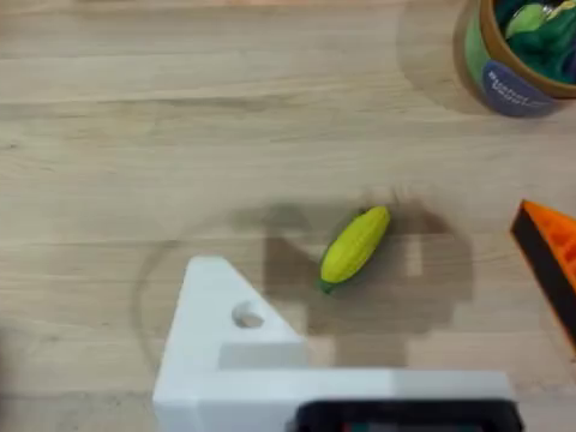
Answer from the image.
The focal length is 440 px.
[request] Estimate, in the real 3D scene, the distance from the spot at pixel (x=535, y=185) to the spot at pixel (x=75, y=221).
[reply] Approx. 0.442 m
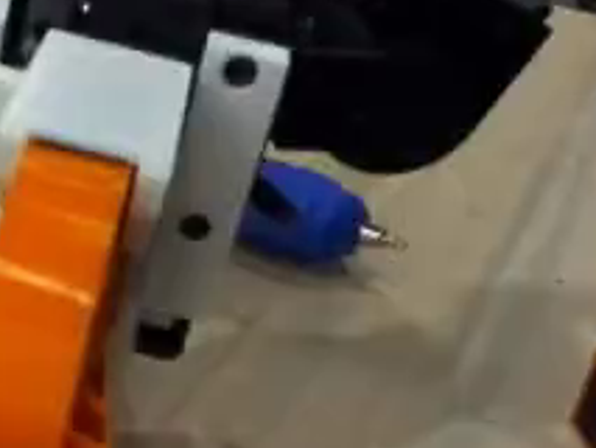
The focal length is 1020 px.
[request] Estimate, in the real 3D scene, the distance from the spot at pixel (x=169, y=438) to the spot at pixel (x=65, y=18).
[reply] Approx. 0.228 m
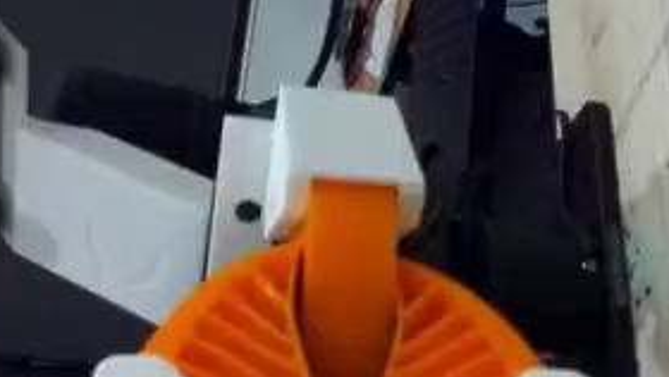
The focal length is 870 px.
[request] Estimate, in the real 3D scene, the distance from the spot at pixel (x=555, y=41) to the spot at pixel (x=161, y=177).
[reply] Approx. 0.350 m
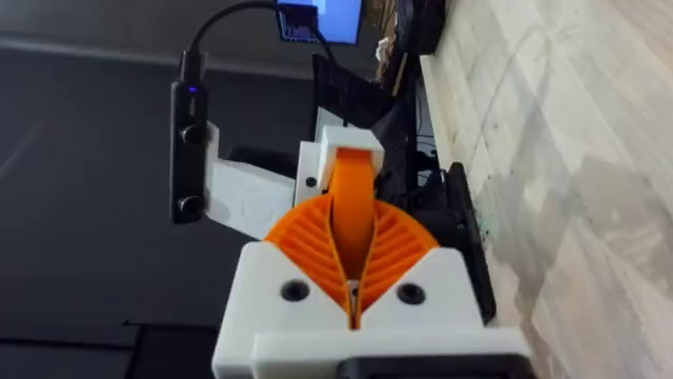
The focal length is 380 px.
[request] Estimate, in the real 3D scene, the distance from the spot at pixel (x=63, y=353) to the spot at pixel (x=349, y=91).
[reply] Approx. 1.981 m
